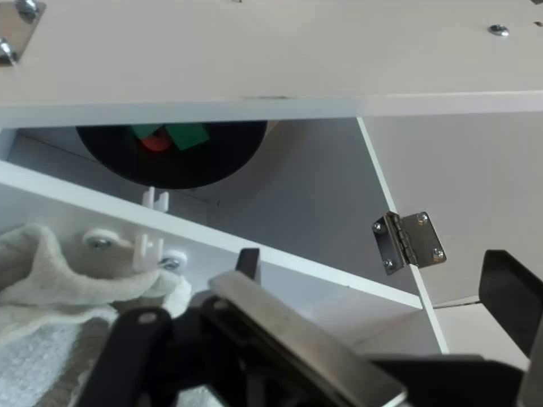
<question>Compare the point at (193, 48) with the point at (262, 389): which one is closer to the camera?</question>
<answer>The point at (262, 389)</answer>
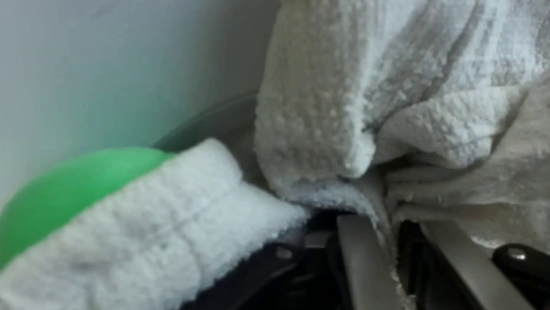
<question>Compare the point at (84, 96) with the point at (17, 308): which one is closer to the camera?</question>
<answer>The point at (17, 308)</answer>
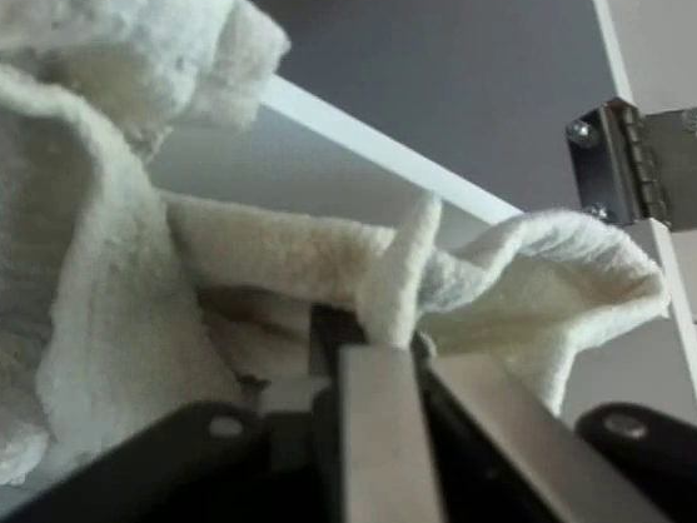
<question>Compare the point at (451, 378) with the point at (512, 295): which one is closer to the camera?</question>
<answer>The point at (451, 378)</answer>
